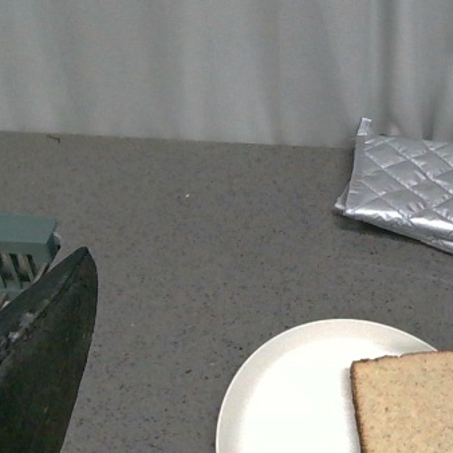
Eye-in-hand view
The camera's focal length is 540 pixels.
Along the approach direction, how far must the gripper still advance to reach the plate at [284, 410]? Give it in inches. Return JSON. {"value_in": 6.1}
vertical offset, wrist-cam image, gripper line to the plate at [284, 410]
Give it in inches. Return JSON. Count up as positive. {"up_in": -10.5}
